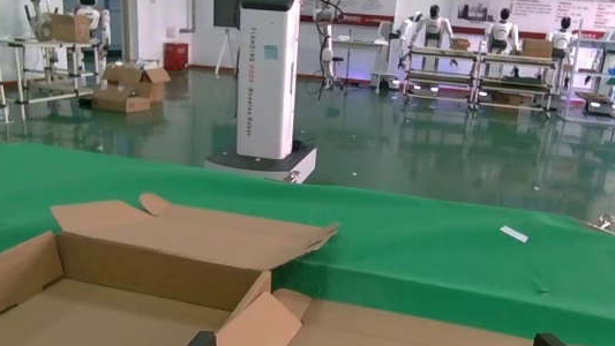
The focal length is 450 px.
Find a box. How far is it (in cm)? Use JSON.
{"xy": [534, 49], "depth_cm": 576.4}
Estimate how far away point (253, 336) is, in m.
0.365
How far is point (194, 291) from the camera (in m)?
0.466
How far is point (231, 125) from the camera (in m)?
4.432
